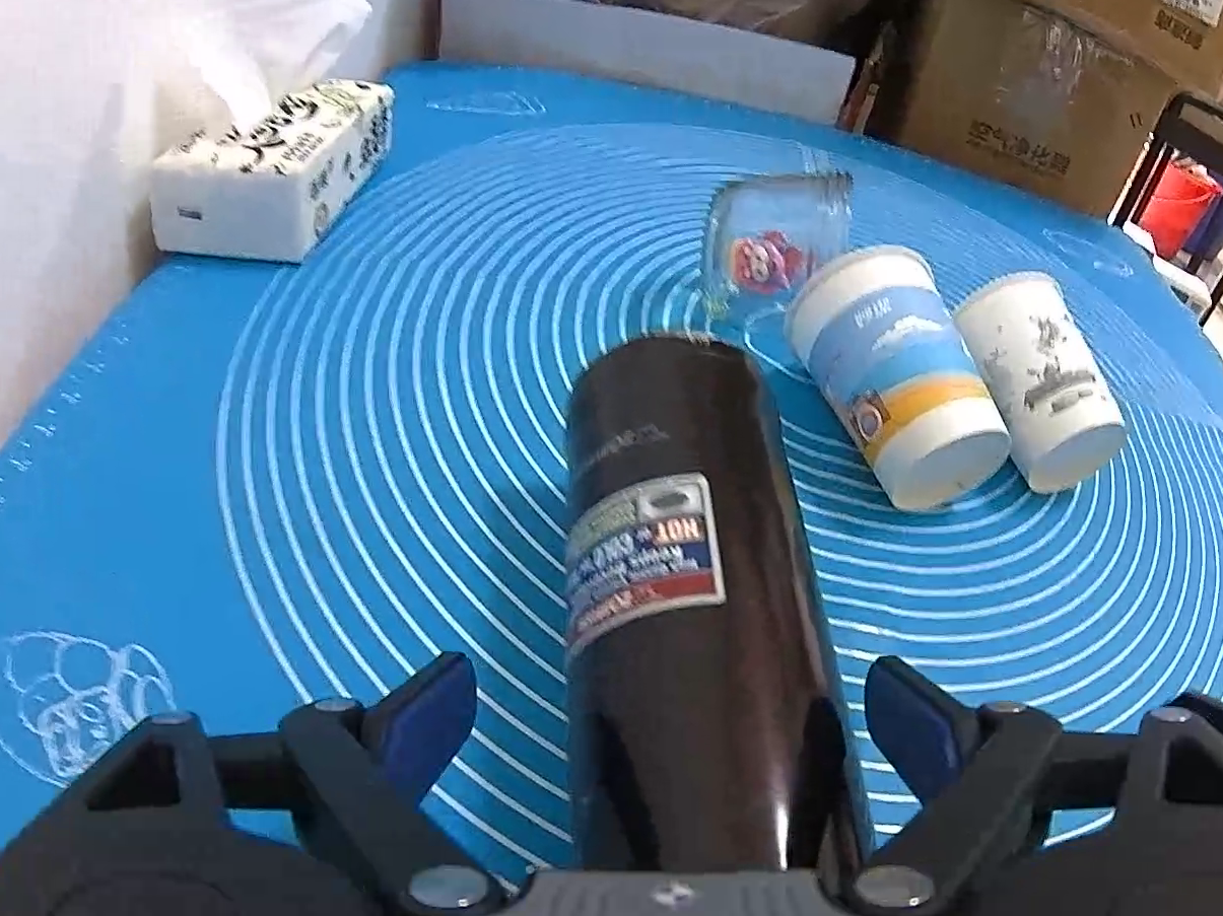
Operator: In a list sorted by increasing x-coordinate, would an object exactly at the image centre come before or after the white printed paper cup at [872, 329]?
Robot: before
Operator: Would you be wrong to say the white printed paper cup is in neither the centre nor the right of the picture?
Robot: yes
